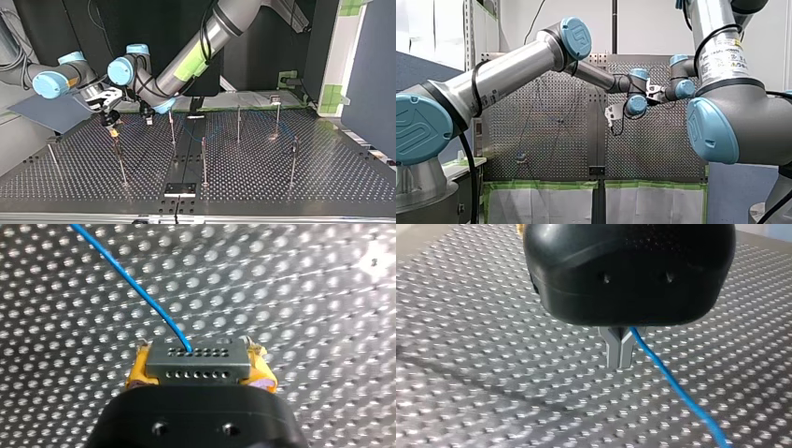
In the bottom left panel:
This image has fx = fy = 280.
1. Check the photo: how much farther is point (10, 285) than point (368, 316) (cm)?
Roughly 5.7 cm.
2. Judge whether point (338, 359) lies more than 20 cm away from the camera. Yes or no?
Yes.
3. What is the range offset of point (31, 376) behind point (154, 256) (cm)?
Roughly 5.5 cm.
4. If I drew a straight line from point (31, 376) to point (261, 312), how long would it be (cm)?
Roughly 26.1 cm.
5. Calculate the distance from point (383, 305) to point (154, 256). (in cm)
Roughly 20.2 cm.
